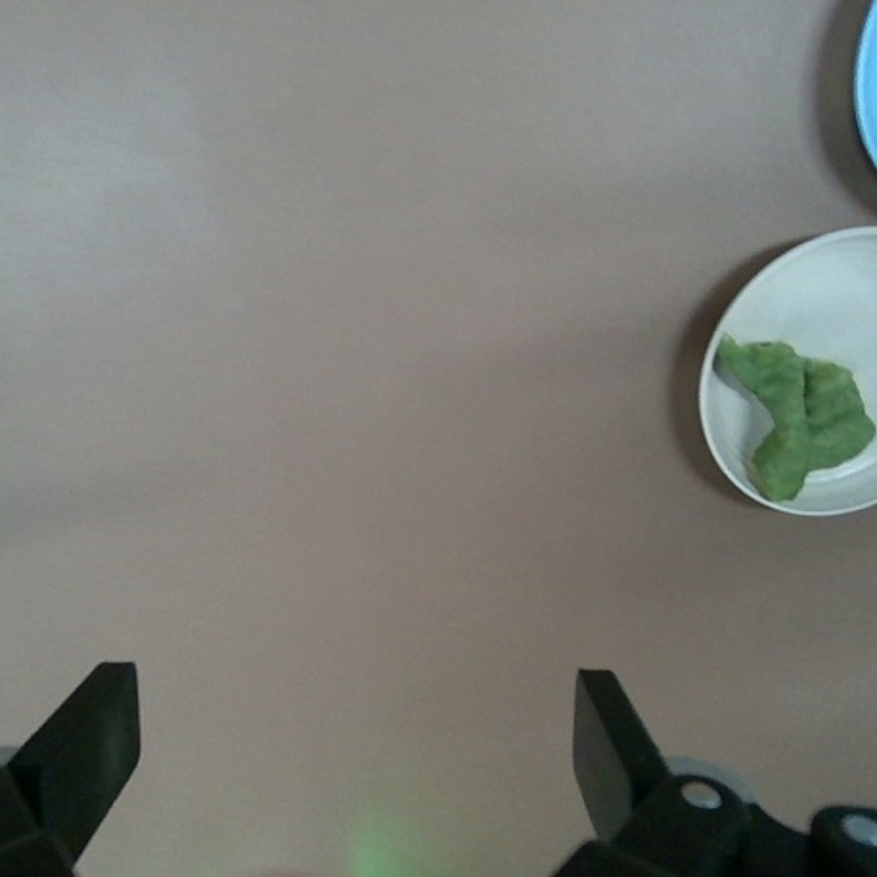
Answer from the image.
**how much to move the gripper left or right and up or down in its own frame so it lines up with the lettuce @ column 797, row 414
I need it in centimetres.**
The gripper should go 27.1 cm right and 4.1 cm up.

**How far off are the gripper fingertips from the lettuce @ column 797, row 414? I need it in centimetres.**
Around 43.0 cm to the lettuce @ column 797, row 414.

